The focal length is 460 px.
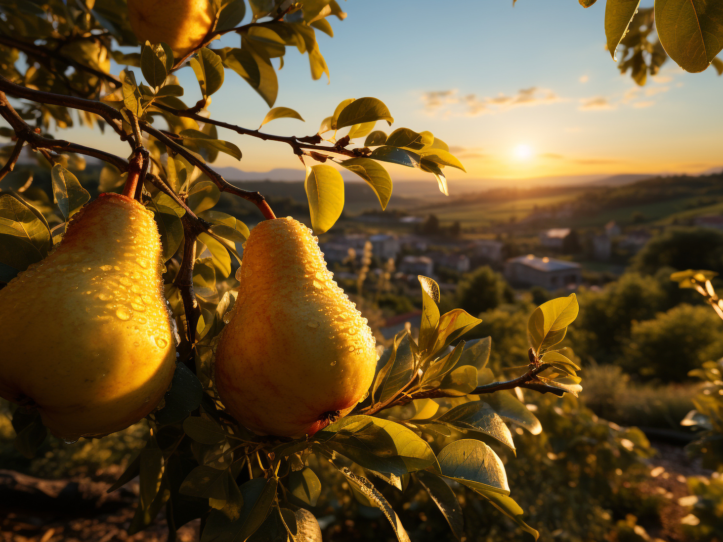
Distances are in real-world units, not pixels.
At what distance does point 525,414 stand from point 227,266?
19.7 inches

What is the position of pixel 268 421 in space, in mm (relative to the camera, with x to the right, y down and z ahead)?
(-87, 141, 436)

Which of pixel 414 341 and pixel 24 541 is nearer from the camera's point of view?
pixel 414 341

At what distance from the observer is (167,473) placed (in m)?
0.55

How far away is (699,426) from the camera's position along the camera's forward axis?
1.68 metres

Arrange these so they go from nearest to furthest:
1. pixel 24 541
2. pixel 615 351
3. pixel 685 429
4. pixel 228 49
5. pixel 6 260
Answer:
pixel 6 260
pixel 228 49
pixel 24 541
pixel 685 429
pixel 615 351

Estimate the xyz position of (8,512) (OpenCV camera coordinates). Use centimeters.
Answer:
(-129, 88, 172)

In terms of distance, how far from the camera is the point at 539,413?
7.40ft

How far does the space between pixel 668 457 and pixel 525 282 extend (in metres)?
16.5

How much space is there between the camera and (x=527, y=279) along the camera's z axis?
64.0 ft

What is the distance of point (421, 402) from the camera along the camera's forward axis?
0.65 meters

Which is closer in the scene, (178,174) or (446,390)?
(446,390)

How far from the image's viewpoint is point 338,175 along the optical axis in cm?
64

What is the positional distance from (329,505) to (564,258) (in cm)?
2297

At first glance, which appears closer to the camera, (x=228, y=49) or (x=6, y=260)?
(x=6, y=260)

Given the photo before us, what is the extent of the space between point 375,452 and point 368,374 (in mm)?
73

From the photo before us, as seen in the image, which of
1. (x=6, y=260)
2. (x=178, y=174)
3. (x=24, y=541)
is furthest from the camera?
(x=24, y=541)

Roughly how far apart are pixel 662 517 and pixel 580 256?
2235 centimetres

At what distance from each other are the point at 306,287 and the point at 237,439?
197mm

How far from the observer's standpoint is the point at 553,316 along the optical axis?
0.55 metres

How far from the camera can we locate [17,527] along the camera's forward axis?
1.82m

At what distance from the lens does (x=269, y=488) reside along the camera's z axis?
435 mm

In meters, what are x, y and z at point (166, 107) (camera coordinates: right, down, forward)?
(-0.28, -0.23, 0.67)
